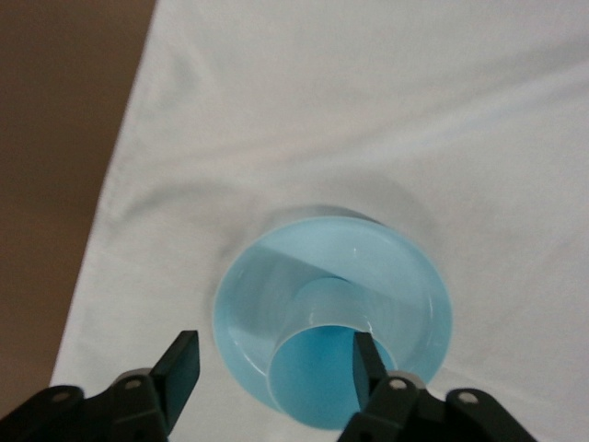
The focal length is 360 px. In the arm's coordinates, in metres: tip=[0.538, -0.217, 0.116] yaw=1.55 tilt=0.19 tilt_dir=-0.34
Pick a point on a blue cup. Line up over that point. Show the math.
Blue cup: at (319, 280)
Where the gripper would land: (292, 267)
Offset right in the image ≈ 0.021 m
Offset up in the image ≈ -0.011 m
Image right, in the arm's axes = (cos(yaw), sin(yaw)) = (cos(1.55), sin(1.55)) = (0.021, 1.000)
Image up, in the arm's axes = (-sin(yaw), cos(yaw)) = (-1.000, 0.021)
Move = offset right × image right + offset up × image up = 0.021 × (0.021, 1.000) + (-0.011) × (-1.000, 0.021) = (0.011, 0.021) m
Target = tip + move = (0.538, -0.217) + (0.011, 0.021) = (0.549, -0.196) m
Length of the move = √(0.011² + 0.021²) = 0.024 m
Lined up before moving (within 0.02 m)? 0.024 ≥ 0.02, so no
